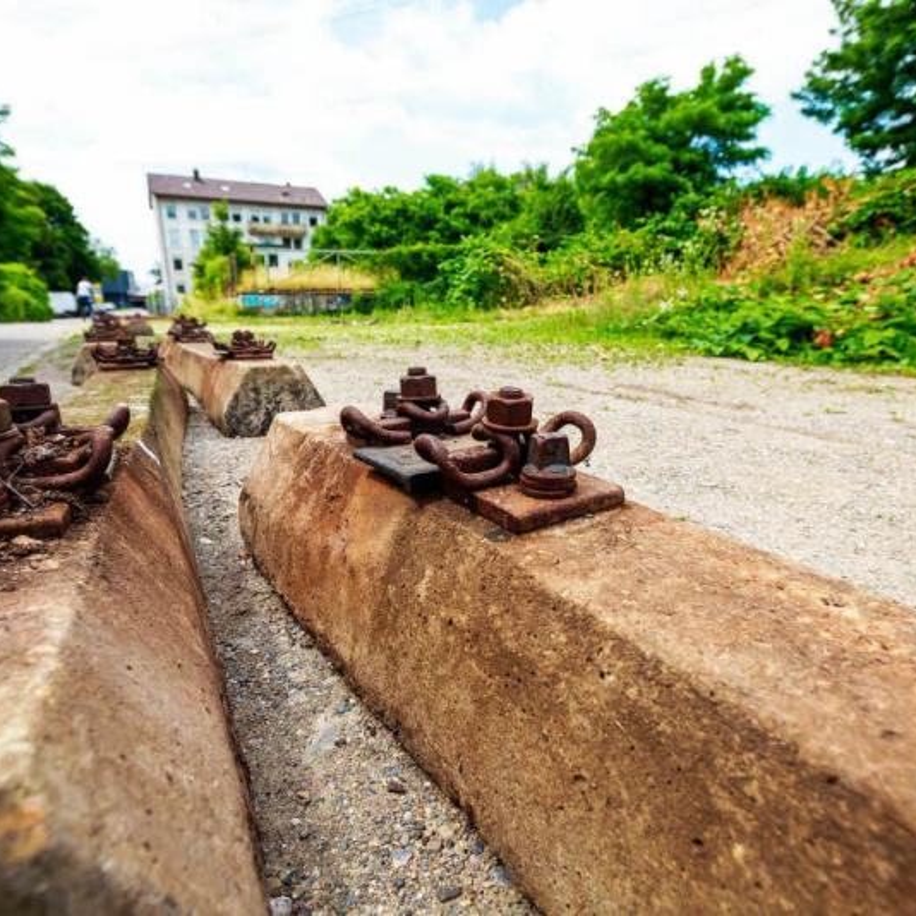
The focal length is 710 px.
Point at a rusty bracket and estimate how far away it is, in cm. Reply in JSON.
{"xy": [493, 460], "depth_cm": 56.1}
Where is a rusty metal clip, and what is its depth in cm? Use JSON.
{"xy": [513, 445], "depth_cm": 54.4}
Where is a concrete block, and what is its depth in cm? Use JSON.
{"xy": [239, 386], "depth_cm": 136.0}
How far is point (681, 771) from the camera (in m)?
0.39
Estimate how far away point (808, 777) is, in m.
0.35
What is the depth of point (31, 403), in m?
0.69
